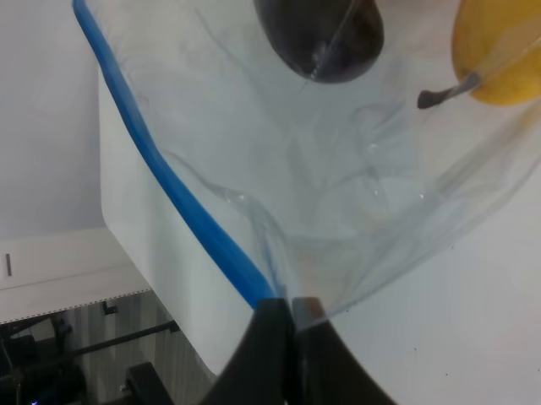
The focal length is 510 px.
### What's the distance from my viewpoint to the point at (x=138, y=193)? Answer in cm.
66.4 cm

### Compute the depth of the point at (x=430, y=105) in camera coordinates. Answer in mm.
260 mm

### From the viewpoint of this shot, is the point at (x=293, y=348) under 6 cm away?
nope

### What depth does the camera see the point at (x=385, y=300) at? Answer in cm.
29.6 cm

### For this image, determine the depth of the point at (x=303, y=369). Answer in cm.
9.0 cm

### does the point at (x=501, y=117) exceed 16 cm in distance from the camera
yep

